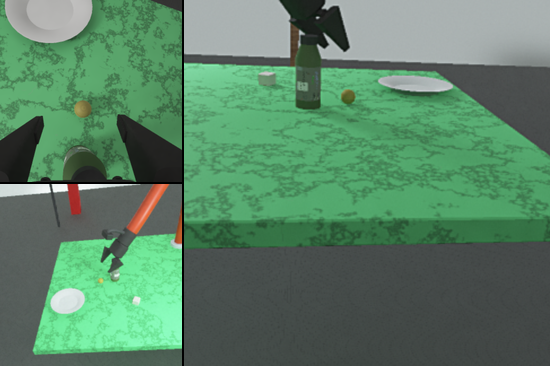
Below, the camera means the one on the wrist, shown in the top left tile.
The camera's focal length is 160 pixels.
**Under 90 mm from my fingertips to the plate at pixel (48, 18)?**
no

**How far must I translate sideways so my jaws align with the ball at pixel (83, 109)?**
It's 5 mm right.

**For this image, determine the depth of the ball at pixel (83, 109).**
Depth: 223 mm.

